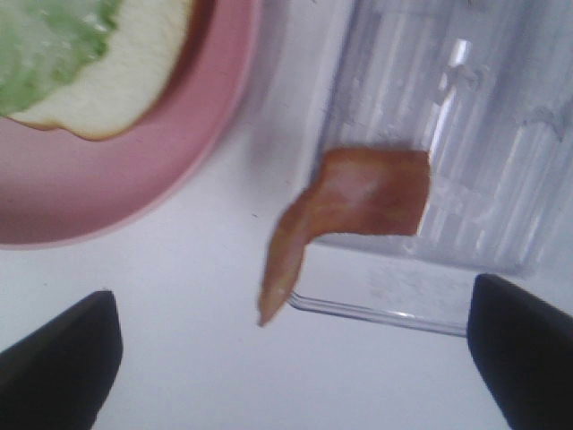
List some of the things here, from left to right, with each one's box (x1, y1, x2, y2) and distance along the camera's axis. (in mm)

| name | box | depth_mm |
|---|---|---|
| pink plate | [0, 0, 261, 247] | 211 |
| bread slice | [10, 0, 194, 140] | 179 |
| bacon strip | [259, 148, 431, 326] | 210 |
| clear plastic container | [291, 0, 573, 335] | 203 |

